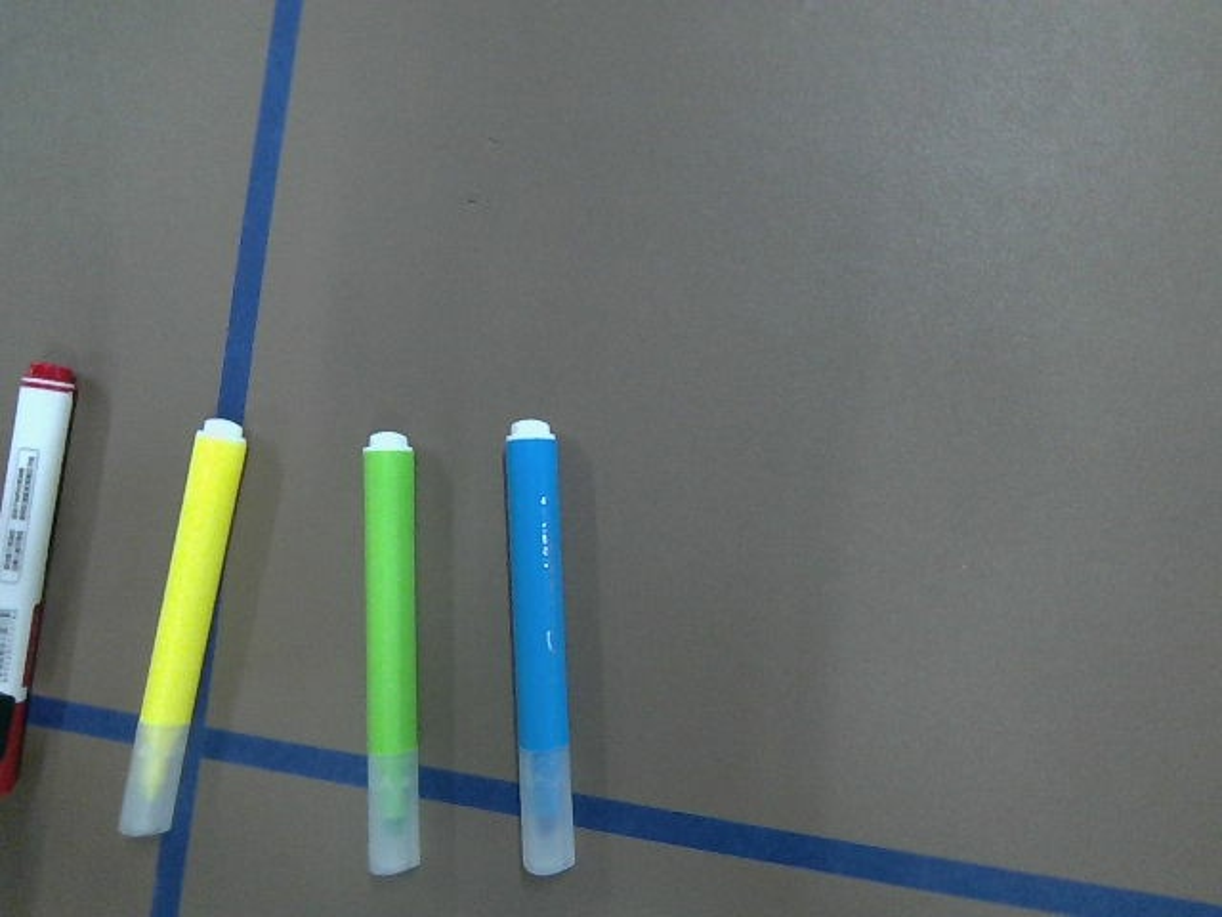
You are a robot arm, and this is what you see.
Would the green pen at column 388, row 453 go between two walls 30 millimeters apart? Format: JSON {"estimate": true}
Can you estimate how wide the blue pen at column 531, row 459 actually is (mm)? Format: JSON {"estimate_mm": 15}
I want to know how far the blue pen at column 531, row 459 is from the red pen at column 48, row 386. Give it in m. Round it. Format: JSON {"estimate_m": 0.17}
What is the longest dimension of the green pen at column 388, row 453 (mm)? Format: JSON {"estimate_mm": 134}
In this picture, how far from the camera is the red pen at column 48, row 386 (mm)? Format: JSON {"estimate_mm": 290}
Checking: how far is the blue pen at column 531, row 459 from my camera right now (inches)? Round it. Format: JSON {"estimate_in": 10}
